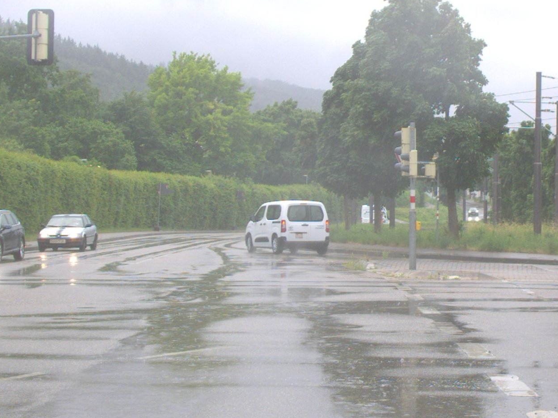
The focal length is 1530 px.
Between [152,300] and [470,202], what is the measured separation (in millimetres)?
33115

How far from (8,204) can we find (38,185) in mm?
6806

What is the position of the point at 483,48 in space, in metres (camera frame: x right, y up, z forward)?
(7.12, 5.56, 53.30)

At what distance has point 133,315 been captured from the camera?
20386 mm

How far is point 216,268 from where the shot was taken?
35.6 metres

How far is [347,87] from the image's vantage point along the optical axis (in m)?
64.3

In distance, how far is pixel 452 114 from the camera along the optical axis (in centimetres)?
5261

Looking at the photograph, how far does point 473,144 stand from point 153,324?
34.0m

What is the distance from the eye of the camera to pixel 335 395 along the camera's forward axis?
11938 mm

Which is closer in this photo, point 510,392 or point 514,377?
point 510,392

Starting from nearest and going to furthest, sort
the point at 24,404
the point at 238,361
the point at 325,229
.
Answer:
the point at 24,404
the point at 238,361
the point at 325,229

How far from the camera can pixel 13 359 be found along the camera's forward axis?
1432 centimetres

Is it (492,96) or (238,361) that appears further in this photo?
(492,96)

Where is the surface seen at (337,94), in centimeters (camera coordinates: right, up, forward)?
(247, 485, 6492)

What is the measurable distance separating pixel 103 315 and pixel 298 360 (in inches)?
242

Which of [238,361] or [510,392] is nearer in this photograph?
[510,392]

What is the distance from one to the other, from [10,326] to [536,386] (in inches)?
306

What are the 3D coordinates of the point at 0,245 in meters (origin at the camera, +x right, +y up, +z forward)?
(-7.59, -1.00, 41.92)

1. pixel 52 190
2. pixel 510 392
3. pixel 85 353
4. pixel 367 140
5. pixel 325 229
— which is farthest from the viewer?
pixel 52 190

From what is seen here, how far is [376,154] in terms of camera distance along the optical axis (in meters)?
54.4

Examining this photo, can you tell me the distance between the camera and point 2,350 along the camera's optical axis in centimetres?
1560

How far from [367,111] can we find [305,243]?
237 inches

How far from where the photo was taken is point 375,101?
2076 inches
